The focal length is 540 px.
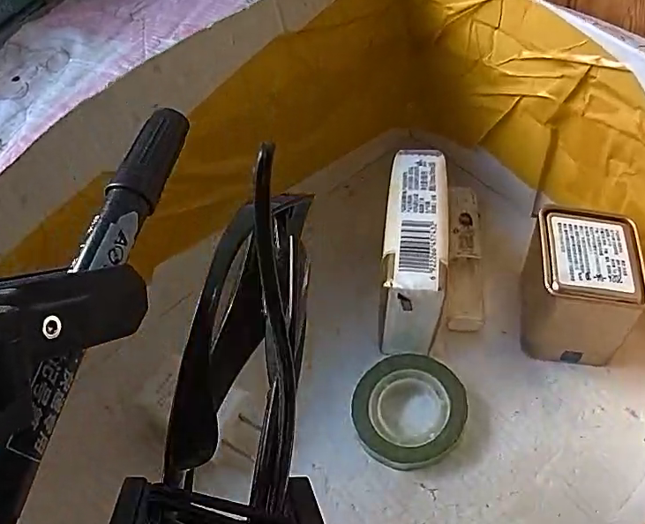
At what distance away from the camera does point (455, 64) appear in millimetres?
253

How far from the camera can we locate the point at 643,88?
0.177 metres

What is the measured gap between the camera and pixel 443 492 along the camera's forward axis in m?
0.200

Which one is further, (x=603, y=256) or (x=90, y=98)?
(x=603, y=256)

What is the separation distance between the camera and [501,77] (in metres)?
0.235

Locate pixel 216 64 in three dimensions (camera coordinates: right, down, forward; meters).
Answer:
(-0.040, -0.081, 0.209)

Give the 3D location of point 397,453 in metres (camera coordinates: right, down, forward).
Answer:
(0.031, 0.074, 0.204)

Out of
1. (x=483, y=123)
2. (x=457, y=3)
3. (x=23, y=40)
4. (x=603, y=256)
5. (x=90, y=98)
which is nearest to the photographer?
(x=90, y=98)

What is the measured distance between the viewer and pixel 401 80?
28.2 cm

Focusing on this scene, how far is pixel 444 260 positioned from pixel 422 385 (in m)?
0.056

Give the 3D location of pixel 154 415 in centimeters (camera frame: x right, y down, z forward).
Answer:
(-7.5, 6.8, 22.9)

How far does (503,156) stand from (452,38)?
6.5cm

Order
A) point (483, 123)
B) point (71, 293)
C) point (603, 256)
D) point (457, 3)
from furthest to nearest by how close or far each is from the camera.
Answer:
point (483, 123) → point (457, 3) → point (603, 256) → point (71, 293)

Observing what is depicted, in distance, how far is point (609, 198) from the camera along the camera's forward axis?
226 mm

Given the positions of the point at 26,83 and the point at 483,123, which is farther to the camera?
the point at 26,83

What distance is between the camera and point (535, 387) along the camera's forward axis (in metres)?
0.223

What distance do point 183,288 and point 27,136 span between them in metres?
0.231

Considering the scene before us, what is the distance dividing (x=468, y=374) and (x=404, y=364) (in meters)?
0.031

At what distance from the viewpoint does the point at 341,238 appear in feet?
0.916

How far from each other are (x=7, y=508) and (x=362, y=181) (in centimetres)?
24.2

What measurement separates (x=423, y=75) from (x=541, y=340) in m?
0.146

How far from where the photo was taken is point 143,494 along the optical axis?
9.6 centimetres
